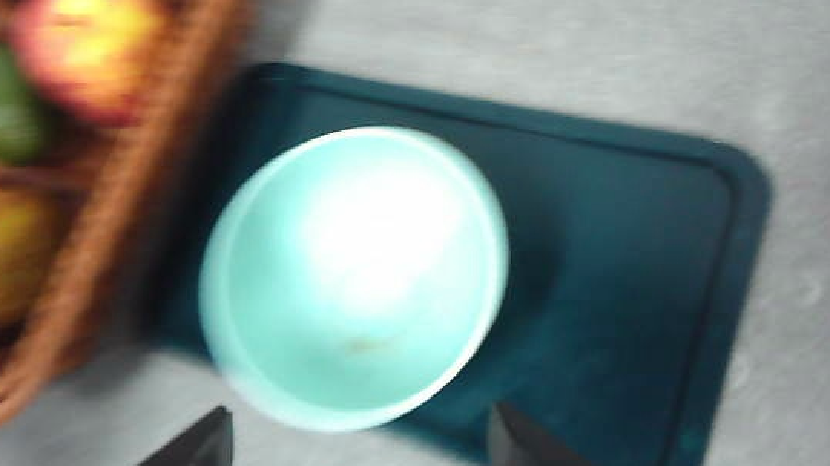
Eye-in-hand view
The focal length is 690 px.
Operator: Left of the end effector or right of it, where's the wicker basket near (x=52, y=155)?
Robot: Left
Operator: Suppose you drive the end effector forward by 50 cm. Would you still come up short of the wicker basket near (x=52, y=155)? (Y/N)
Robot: N
